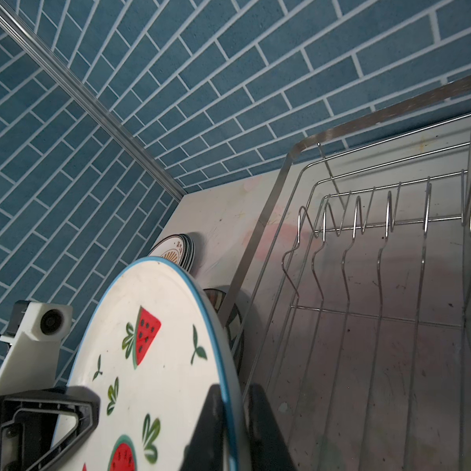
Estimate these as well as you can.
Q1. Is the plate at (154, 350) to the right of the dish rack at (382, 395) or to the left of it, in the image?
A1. left

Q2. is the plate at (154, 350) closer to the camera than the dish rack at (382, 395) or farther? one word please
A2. closer

